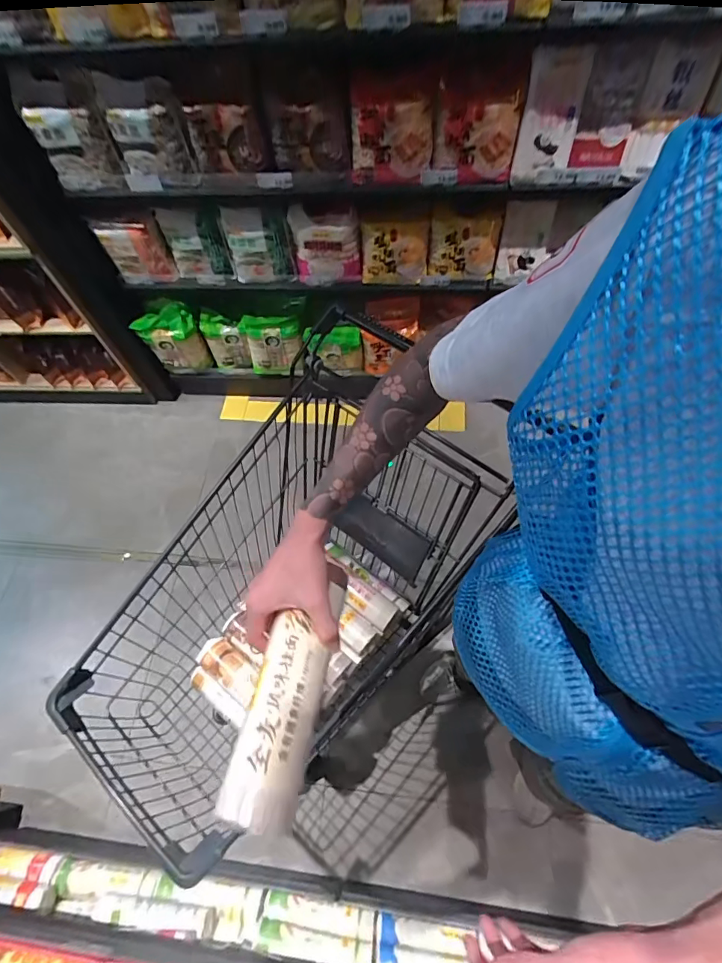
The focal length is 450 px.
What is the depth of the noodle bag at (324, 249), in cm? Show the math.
Edges: (325, 204), (325, 285)
True size ~ 22.1 cm
Apparent size = 285 - 204 = 81 px
Depth = focal length * true size / apparent size = 450 * 22.1 / 81 = 122.8 cm
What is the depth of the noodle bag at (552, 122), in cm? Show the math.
Edges: (564, 46), (538, 183)
True size ~ 28.7 cm
Apparent size = sqrt((564 - 538)**2 + (183 - 46)**2) = 139 px
Depth = focal length * true size / apparent size = 450 * 28.7 / 139 = 92.9 cm
